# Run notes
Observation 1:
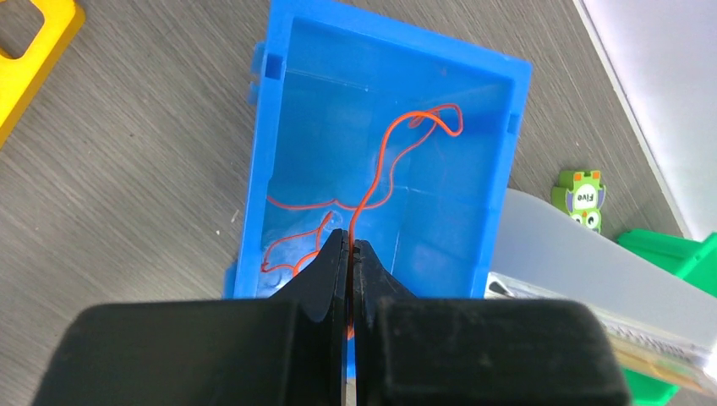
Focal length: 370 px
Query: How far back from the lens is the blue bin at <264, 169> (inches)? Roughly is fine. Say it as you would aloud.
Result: seven inches
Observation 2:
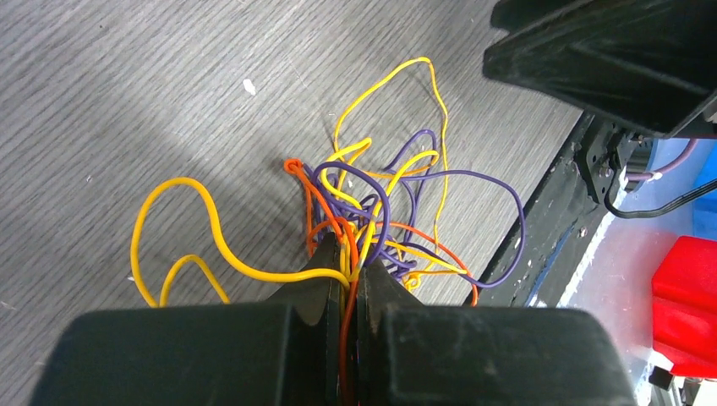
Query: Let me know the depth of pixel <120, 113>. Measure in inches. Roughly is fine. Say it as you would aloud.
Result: five inches
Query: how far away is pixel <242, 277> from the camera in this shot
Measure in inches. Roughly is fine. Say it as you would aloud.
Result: six inches
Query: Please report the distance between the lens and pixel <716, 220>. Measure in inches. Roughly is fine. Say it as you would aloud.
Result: twenty inches
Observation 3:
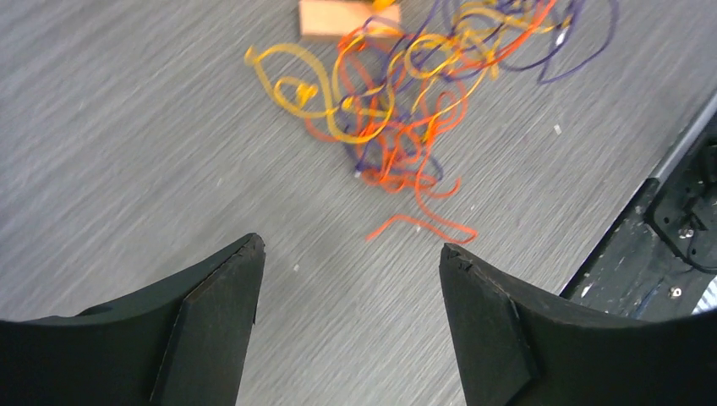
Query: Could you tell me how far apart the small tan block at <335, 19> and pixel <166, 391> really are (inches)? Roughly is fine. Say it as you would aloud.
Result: ten inches
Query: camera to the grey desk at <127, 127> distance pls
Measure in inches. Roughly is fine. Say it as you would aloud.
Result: nine inches
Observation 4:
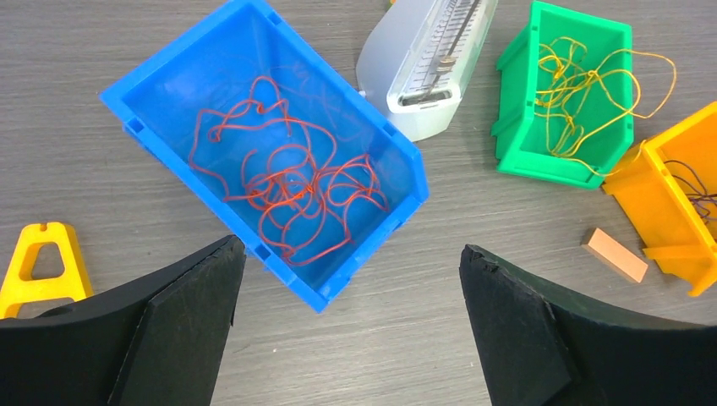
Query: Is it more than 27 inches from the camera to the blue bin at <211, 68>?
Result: no
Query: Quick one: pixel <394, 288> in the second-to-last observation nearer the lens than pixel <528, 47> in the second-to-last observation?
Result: yes
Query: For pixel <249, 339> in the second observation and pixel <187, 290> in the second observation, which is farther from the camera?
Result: pixel <187, 290> in the second observation
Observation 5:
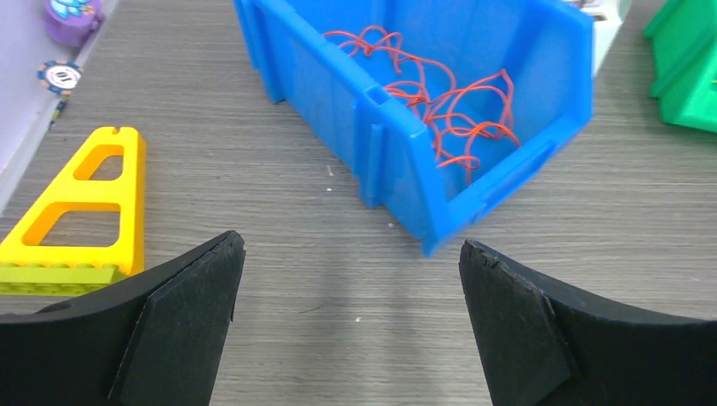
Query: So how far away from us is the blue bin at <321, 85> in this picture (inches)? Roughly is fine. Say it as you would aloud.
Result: nine inches
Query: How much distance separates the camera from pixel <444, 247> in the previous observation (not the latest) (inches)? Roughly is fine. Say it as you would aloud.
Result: sixteen inches
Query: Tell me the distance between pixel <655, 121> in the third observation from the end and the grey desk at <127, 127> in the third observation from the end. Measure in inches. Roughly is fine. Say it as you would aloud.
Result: eighteen inches
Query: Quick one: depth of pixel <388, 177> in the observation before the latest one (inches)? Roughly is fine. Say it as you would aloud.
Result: fourteen inches
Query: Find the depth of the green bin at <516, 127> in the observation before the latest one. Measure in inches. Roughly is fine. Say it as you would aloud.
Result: fifteen inches
